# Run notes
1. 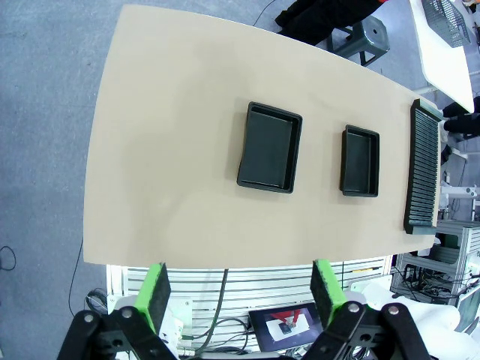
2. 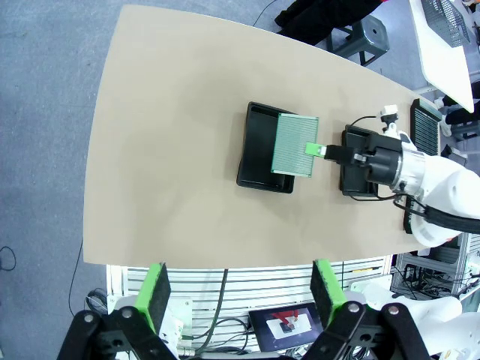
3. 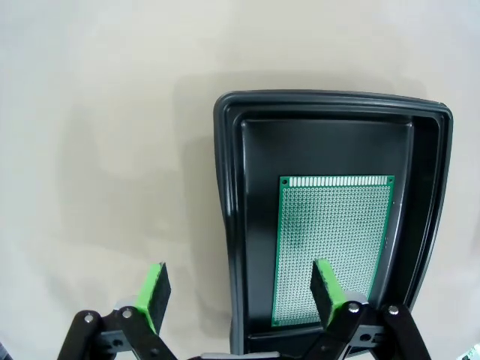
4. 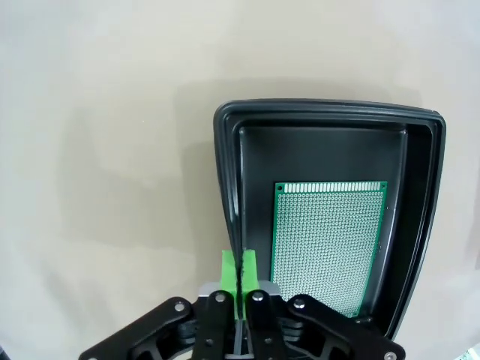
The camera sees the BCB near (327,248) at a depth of 0.168 metres.
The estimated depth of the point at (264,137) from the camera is 0.153 metres.
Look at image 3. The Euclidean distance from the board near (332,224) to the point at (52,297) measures 0.231 metres.
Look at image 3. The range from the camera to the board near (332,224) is 0.170 metres.
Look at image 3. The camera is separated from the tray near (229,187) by 0.128 metres.
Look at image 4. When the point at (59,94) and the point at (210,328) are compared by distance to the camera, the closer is the point at (210,328).
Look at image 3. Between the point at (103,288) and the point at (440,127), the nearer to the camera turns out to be the point at (440,127).
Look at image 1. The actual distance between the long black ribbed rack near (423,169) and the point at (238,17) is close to 1.393 metres.
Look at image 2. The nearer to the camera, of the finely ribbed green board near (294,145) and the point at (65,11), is the finely ribbed green board near (294,145).
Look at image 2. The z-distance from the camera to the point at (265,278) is 0.785 metres.
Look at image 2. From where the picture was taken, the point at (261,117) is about 0.619 metres away.
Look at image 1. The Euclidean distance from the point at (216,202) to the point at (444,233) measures 1.819 metres.
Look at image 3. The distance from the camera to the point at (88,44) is 0.131 metres.
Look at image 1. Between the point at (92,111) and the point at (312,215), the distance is 1.212 metres.
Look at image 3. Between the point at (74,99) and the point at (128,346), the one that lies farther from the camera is the point at (74,99).
